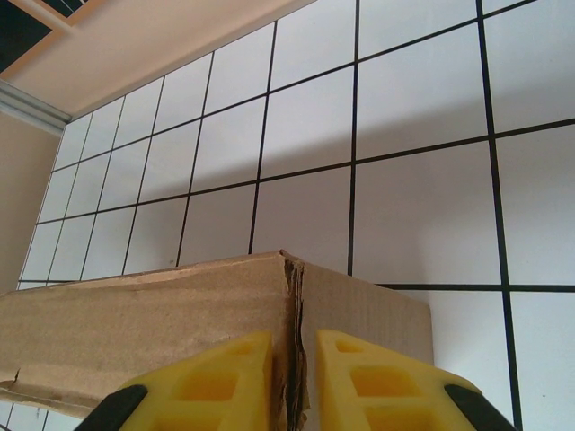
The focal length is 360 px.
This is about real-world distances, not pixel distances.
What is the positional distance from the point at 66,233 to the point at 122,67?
27.5cm

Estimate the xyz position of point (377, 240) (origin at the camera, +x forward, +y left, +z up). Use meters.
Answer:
(0.260, -0.066, -0.015)

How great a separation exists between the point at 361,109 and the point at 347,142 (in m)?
0.030

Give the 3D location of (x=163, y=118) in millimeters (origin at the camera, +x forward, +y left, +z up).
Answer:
(481, 169, 138)

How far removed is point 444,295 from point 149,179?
37.6 cm

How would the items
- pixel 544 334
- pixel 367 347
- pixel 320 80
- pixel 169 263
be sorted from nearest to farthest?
pixel 367 347
pixel 544 334
pixel 320 80
pixel 169 263

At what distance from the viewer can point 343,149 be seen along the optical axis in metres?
0.300

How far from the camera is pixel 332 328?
11.6 centimetres

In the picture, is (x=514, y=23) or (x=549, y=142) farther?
(x=514, y=23)

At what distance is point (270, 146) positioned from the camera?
13.74 inches

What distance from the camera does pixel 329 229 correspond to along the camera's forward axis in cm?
28.6

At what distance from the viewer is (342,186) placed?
290 mm

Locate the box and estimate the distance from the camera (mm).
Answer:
(144, 332), 131 mm

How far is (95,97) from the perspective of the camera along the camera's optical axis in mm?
646

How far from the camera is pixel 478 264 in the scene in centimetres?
21.9

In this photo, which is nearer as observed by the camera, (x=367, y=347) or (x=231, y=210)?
(x=367, y=347)

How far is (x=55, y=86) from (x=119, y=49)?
196 millimetres

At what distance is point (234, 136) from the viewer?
38.5cm
